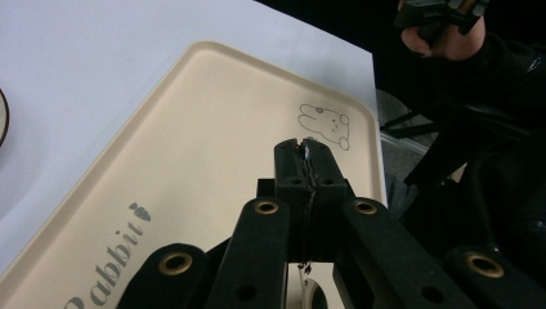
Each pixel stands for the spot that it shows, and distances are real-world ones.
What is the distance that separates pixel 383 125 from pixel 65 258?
1.483 metres

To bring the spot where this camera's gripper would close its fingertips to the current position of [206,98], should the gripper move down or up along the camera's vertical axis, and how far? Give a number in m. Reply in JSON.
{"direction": "up", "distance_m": 0.072}

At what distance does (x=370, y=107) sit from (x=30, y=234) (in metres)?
0.415

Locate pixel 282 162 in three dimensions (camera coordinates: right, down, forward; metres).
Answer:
(0.003, 0.003, 0.096)

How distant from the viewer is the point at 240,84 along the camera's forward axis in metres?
0.356

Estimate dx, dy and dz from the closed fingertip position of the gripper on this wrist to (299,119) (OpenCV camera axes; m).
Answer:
(0.023, -0.052, 0.238)

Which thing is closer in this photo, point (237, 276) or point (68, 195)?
point (237, 276)

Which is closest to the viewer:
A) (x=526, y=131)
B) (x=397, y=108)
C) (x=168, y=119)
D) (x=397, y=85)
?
(x=168, y=119)

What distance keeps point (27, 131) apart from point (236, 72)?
0.739ft

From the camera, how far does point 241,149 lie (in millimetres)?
291

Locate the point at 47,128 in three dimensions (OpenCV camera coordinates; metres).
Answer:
(-0.194, -0.023, 0.237)

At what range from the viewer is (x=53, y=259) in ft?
0.594

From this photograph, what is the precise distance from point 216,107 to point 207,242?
15.6 centimetres

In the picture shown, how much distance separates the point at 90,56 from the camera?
30.3 centimetres

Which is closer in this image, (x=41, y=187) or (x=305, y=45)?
(x=41, y=187)

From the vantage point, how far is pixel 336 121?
37.3 cm

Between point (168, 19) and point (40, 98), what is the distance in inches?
8.18

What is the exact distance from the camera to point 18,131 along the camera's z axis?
0.227m

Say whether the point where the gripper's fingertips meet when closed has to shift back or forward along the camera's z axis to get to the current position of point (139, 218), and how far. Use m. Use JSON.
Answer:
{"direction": "forward", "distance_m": 0.102}

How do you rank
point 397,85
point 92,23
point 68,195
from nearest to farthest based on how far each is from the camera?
point 68,195, point 92,23, point 397,85

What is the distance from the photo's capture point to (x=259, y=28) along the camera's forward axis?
46.1cm

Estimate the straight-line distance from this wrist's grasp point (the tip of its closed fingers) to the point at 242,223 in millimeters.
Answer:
49

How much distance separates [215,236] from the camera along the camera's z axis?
0.743 ft

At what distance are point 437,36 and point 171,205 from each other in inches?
14.15

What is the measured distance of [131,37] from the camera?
0.345 metres

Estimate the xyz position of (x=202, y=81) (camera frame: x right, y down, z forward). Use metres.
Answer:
(-0.084, -0.088, 0.334)

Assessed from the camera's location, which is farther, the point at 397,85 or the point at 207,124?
the point at 397,85
